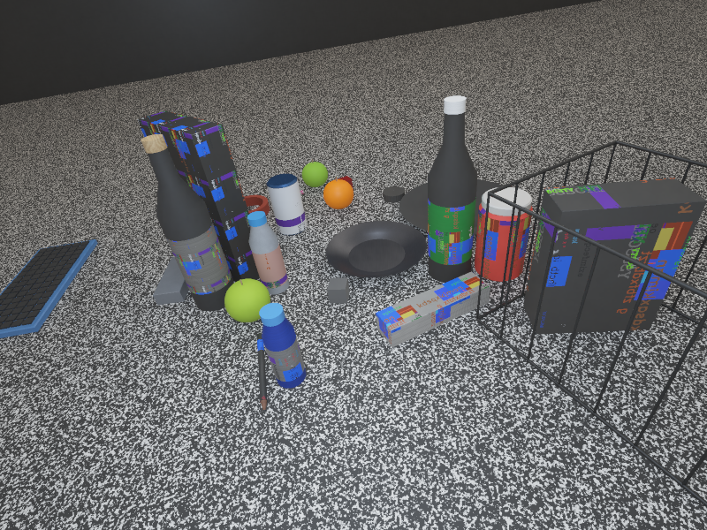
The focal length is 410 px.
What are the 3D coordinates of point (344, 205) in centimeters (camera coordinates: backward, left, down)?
(-95.4, 2.2, -14.0)

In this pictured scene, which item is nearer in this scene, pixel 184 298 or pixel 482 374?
pixel 482 374

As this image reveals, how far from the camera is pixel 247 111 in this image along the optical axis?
1.810 meters

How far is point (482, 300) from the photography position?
0.653 metres

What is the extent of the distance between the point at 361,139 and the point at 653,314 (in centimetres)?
101.0

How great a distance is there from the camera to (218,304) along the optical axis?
0.721 metres

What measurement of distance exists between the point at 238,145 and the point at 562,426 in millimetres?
1323

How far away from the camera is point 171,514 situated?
451 millimetres

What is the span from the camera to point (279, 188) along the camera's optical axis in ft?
2.739

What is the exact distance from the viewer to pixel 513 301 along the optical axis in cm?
65.8

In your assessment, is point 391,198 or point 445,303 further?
point 391,198

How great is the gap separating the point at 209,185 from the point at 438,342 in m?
0.432

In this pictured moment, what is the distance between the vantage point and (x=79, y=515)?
1.515 feet

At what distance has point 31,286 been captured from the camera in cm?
82.6

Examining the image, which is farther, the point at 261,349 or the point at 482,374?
the point at 261,349

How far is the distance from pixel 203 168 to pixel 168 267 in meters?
0.275

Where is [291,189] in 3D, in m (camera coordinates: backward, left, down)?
(-0.844, 0.129, -0.157)
